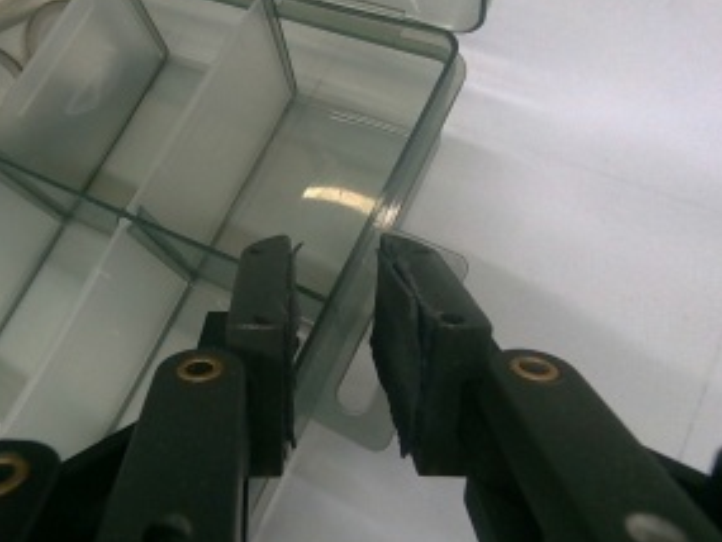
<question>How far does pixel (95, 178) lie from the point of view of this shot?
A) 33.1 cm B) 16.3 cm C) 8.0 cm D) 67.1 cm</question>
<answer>B) 16.3 cm</answer>
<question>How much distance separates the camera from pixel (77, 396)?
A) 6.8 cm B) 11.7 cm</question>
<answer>B) 11.7 cm</answer>
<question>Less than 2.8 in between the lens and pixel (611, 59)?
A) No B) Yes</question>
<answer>A) No</answer>
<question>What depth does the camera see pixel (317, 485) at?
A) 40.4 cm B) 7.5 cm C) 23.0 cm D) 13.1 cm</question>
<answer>D) 13.1 cm</answer>
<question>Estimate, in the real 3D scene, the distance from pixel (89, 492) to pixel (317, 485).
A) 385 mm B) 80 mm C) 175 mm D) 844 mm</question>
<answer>B) 80 mm</answer>
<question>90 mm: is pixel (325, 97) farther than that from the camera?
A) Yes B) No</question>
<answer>A) Yes</answer>
